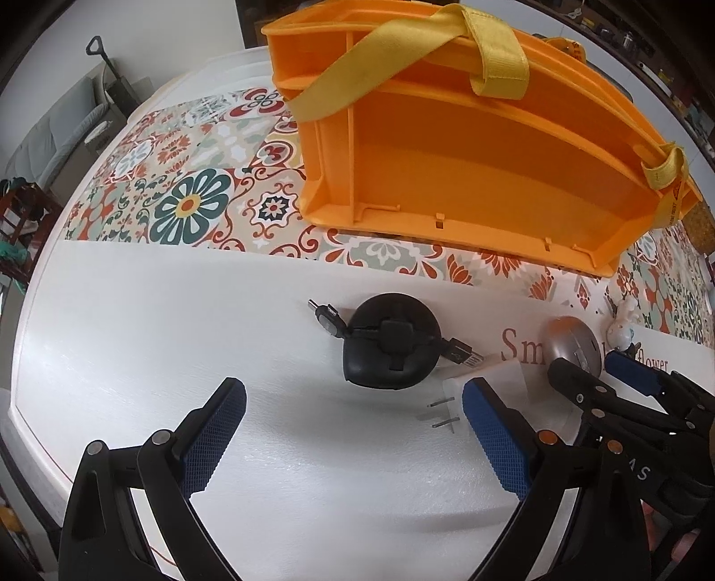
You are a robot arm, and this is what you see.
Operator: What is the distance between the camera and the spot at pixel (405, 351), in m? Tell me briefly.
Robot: 0.144 m, roughly.
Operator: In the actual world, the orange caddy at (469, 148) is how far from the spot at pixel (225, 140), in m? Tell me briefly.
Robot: It comes to 0.266 m.
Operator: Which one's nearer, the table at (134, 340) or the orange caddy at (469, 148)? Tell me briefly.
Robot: The nearer one is the orange caddy.
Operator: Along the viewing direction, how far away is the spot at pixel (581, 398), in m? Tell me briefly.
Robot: The camera is 0.102 m from the spot at pixel (581, 398).
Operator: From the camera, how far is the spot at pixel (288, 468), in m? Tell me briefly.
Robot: It's 0.141 m away.
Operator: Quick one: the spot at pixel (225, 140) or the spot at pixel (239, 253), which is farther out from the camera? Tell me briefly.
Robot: the spot at pixel (225, 140)
